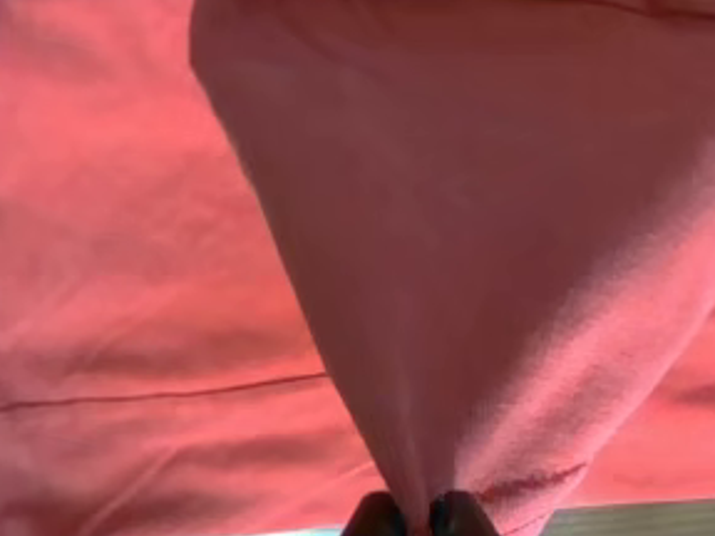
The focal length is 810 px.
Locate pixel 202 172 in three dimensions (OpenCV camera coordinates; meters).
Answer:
(-0.049, -0.031, 0.260)

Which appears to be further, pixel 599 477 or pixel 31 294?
pixel 599 477

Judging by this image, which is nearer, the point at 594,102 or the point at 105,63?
the point at 105,63

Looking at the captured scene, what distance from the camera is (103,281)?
266mm

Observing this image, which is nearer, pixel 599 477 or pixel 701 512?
pixel 599 477

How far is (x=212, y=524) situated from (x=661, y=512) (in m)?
0.204

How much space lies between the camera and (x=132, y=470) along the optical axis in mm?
289

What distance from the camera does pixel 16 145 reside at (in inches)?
9.46

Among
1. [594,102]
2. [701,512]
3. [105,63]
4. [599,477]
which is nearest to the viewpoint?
[105,63]

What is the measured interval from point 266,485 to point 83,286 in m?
0.099

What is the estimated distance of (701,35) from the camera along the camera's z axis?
0.276m

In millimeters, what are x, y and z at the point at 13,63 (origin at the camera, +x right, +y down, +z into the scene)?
(-93, -56, 225)

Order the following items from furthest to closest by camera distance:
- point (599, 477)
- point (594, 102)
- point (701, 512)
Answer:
point (701, 512)
point (599, 477)
point (594, 102)

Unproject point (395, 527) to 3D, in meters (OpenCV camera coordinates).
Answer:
(0.004, 0.026, 0.083)

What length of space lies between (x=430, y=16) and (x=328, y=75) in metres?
0.040

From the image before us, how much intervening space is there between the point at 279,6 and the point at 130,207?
78mm

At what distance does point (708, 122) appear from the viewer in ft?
0.878

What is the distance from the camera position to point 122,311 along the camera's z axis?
27.1 cm

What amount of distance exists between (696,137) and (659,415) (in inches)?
5.16

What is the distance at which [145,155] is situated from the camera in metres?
0.252

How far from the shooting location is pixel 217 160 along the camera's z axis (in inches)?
10.22

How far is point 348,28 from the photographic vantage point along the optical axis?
0.241 meters

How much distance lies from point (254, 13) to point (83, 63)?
5.0 centimetres
